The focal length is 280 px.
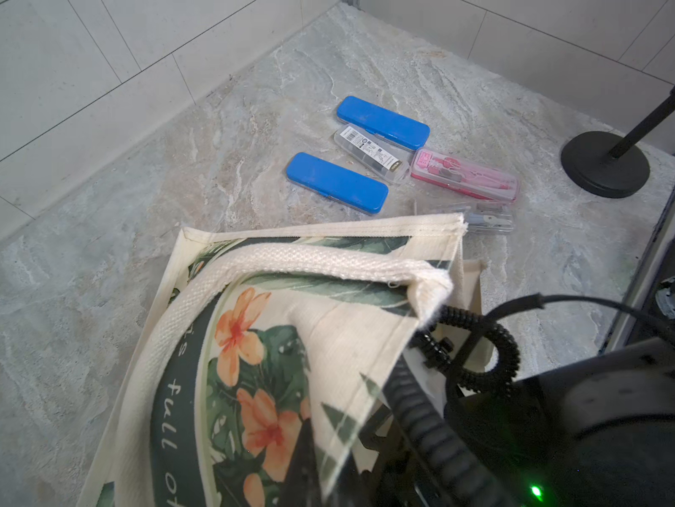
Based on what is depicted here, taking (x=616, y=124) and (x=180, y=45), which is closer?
(x=180, y=45)

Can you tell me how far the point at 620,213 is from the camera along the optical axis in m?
0.436

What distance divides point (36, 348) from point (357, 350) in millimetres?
464

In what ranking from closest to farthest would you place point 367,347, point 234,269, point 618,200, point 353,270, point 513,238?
point 367,347
point 353,270
point 234,269
point 513,238
point 618,200

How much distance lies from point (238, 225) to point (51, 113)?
300 mm

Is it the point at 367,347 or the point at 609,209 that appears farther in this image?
the point at 609,209

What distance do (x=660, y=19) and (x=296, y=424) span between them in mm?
722

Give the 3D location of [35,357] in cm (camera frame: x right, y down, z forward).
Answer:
(-37.5, 12.0, 32.7)

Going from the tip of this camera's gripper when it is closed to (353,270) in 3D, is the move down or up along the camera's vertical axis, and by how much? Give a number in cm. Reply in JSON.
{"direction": "up", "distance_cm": 4.7}

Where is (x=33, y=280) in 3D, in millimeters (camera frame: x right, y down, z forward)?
(-423, 35, 371)

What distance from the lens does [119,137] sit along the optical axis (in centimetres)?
47.0

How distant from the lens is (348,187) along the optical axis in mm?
434

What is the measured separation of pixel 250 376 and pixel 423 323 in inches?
2.94

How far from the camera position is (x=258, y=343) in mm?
120

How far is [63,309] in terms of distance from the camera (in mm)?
354

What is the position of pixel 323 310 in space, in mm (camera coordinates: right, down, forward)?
(-6, 20, 106)

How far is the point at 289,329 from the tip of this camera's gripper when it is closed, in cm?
3.5

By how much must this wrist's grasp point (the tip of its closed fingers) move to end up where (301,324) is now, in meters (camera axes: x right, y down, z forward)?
(-0.010, -0.028, 0.014)

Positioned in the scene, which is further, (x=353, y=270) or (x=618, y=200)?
(x=618, y=200)

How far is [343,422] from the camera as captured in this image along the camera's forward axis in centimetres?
7.3

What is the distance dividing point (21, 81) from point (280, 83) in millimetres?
368

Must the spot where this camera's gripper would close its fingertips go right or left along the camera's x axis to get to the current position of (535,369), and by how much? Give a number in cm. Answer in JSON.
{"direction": "right", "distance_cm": 23.5}

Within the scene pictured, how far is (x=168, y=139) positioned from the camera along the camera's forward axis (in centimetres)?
48.5

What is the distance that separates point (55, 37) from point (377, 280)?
53.2 cm

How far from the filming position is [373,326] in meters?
0.090

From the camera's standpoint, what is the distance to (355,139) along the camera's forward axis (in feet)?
1.551

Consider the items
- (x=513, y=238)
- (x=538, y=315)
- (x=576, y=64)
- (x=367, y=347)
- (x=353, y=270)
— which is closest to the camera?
(x=367, y=347)
